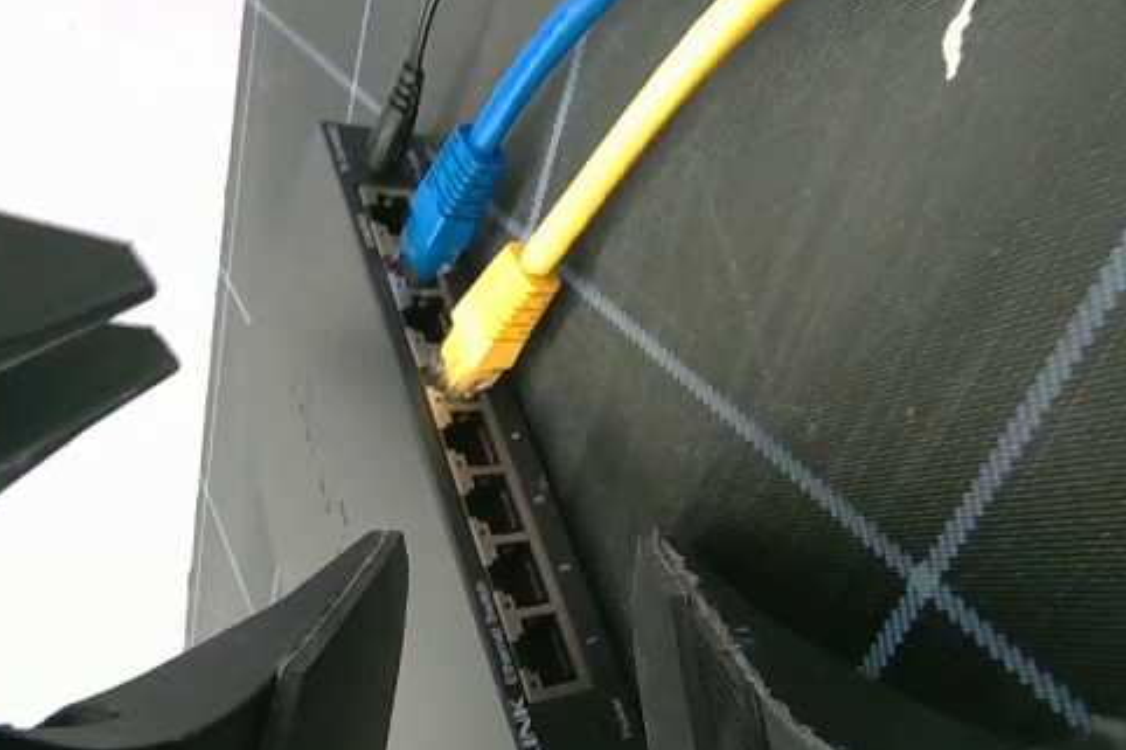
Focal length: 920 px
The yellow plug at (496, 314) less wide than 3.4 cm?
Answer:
Yes.
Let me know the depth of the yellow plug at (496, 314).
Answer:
16.3 cm.
